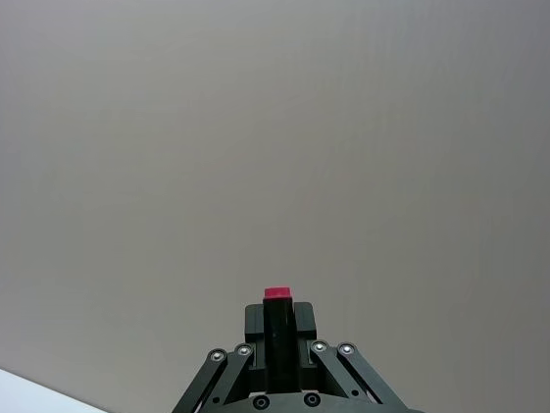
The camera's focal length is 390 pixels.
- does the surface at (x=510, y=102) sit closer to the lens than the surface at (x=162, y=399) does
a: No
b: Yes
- b: Yes
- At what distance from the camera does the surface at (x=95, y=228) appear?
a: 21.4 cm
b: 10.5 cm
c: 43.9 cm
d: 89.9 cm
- c: 43.9 cm
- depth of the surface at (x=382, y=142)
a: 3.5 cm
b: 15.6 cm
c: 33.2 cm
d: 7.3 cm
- c: 33.2 cm
